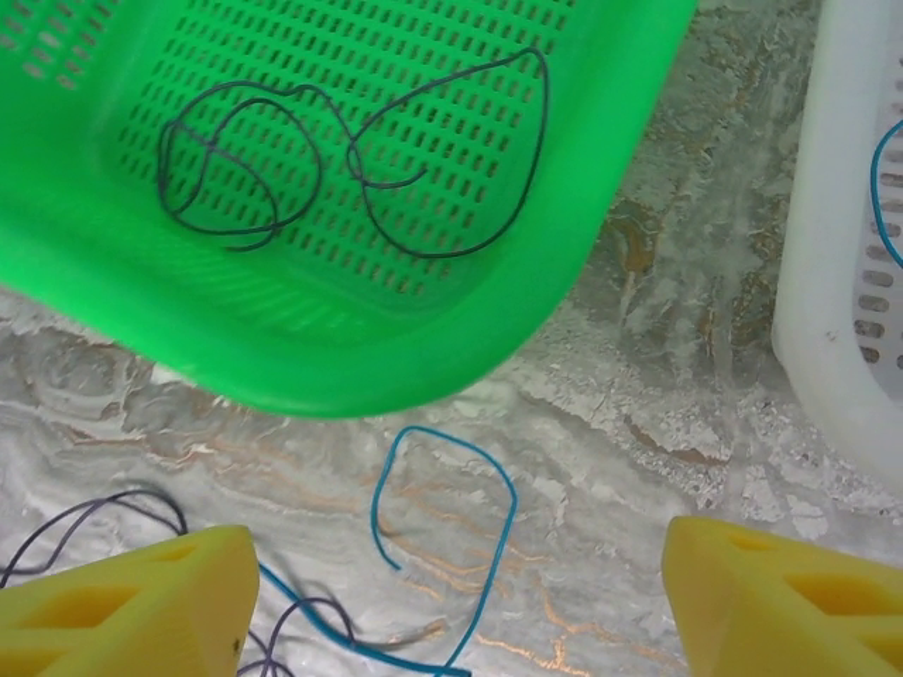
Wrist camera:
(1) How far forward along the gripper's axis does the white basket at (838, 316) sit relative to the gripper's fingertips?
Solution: 2.7 cm
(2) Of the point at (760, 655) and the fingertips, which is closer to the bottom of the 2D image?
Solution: The point at (760, 655)
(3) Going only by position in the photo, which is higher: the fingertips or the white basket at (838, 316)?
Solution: The white basket at (838, 316)
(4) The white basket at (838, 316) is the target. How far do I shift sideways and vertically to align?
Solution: Right by 7.3 cm, up by 3.1 cm
